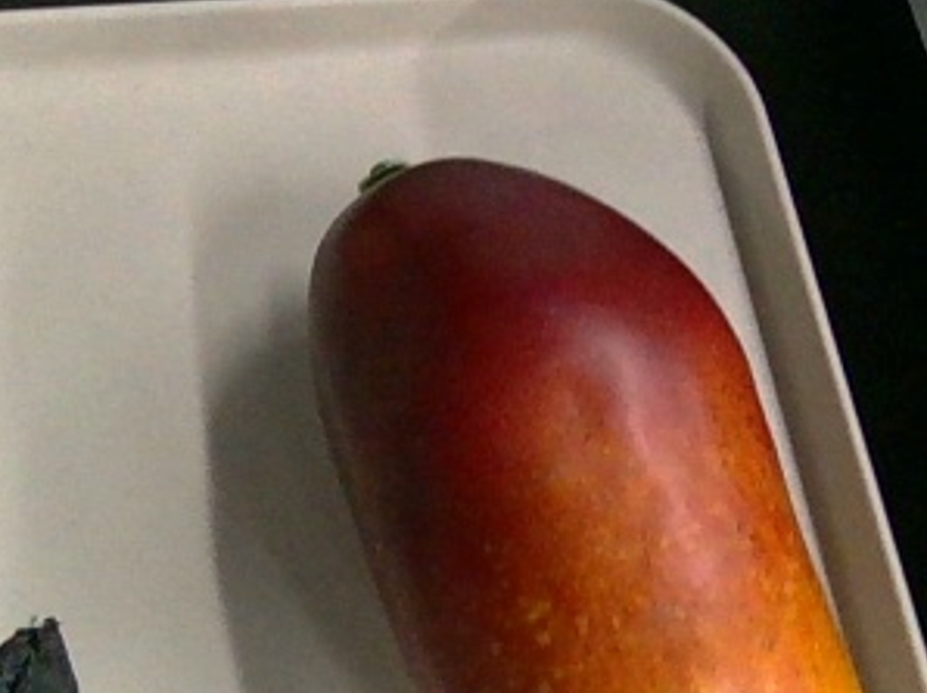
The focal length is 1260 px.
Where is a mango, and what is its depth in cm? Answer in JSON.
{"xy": [589, 529], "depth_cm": 15.1}
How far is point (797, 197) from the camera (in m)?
0.245
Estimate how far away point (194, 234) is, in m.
0.227
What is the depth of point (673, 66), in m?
0.247
